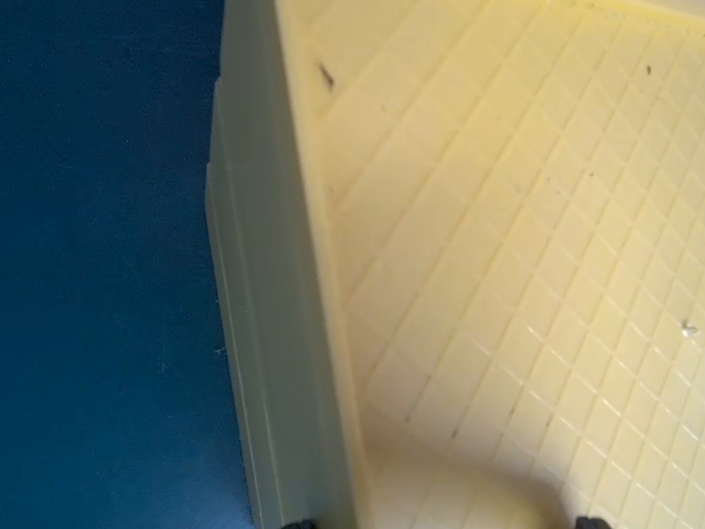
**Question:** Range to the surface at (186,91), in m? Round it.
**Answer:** About 0.28 m

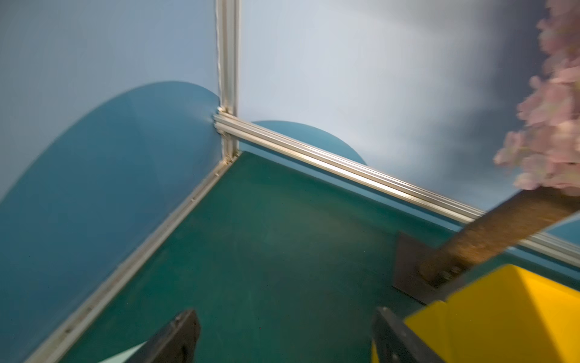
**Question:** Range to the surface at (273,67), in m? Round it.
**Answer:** About 0.42 m

